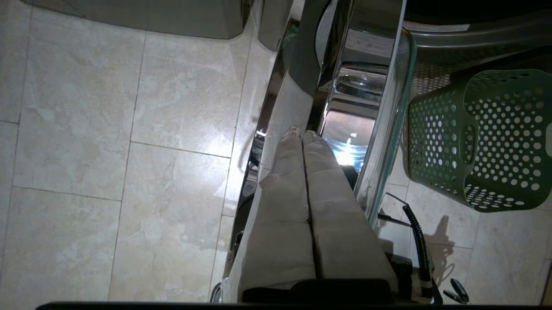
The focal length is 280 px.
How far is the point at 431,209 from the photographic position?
1.067 m

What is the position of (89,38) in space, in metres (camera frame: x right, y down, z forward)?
(-0.603, -0.395, 0.901)

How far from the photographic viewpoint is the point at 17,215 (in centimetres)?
94.4

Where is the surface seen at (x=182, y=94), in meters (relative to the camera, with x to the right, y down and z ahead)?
(-0.313, -0.219, 0.941)

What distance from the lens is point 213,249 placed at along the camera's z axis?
1003 mm

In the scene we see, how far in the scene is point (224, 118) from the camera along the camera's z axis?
0.960 metres

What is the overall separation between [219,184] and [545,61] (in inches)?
39.03

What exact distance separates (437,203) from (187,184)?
93.7 centimetres

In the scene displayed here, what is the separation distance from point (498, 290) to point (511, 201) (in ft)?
1.969

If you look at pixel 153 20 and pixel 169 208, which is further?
pixel 169 208

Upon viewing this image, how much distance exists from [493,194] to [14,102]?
1554 mm

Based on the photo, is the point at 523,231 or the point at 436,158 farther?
the point at 523,231

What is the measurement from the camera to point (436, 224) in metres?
1.077

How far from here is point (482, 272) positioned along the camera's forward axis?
1.122m

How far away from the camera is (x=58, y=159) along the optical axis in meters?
0.930

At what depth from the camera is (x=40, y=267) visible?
0.968 meters

